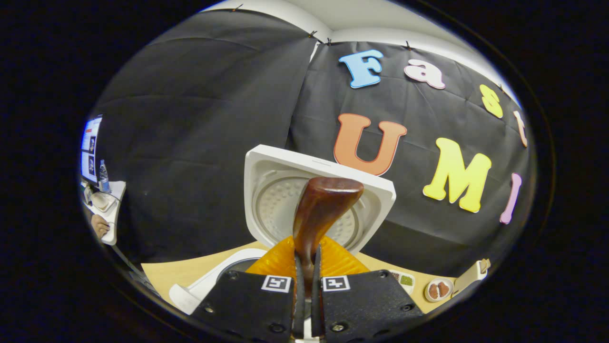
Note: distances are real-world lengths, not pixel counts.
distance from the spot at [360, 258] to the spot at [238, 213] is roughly 64 cm
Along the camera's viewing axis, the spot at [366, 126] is 60 cm out.
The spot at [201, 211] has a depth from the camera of 72 cm.
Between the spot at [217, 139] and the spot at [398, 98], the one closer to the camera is the spot at [398, 98].
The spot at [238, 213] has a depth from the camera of 73 cm.
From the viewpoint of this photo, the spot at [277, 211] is 25 cm away.
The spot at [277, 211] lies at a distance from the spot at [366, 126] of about 57 cm.
